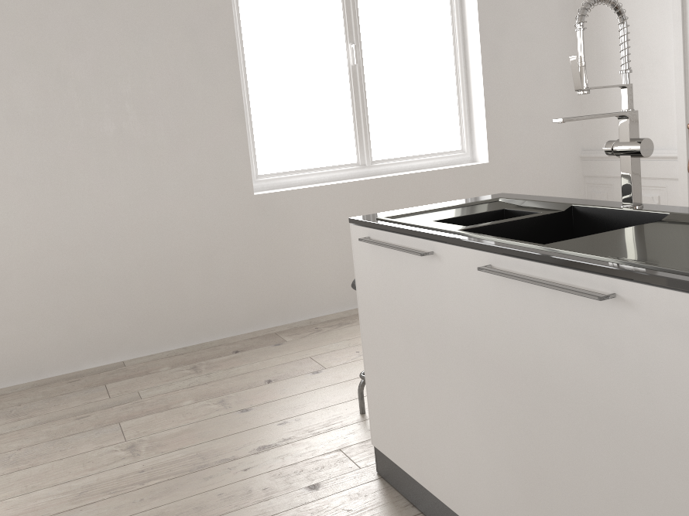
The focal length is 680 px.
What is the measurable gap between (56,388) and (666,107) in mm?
4060

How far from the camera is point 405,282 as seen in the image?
1966mm

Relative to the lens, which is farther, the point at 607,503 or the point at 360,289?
the point at 360,289

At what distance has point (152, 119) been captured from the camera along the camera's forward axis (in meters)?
3.81

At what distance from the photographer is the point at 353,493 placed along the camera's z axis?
2.29m

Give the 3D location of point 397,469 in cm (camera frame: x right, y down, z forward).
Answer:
(17, 67, 224)

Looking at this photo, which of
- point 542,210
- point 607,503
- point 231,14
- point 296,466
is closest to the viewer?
point 607,503

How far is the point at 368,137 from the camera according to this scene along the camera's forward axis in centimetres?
459

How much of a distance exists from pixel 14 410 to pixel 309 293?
5.81 feet

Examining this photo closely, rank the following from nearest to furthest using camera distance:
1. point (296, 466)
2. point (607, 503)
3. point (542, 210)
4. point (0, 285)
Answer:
point (607, 503), point (542, 210), point (296, 466), point (0, 285)

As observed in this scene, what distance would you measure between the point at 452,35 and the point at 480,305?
11.7ft

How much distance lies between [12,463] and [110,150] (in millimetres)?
1703

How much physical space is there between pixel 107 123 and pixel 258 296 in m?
1.34

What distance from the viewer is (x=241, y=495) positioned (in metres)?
2.35

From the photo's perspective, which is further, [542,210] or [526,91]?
[526,91]

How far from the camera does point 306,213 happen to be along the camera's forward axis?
14.0 feet

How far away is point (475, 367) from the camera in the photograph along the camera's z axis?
1713 mm

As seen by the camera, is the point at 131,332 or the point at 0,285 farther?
the point at 131,332

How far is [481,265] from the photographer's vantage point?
161cm

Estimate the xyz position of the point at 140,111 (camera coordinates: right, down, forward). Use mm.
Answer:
(-1136, -815, 3772)

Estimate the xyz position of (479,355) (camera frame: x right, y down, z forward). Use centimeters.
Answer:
(33, 24, 169)

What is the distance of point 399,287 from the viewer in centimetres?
200

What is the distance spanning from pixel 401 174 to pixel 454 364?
286 centimetres
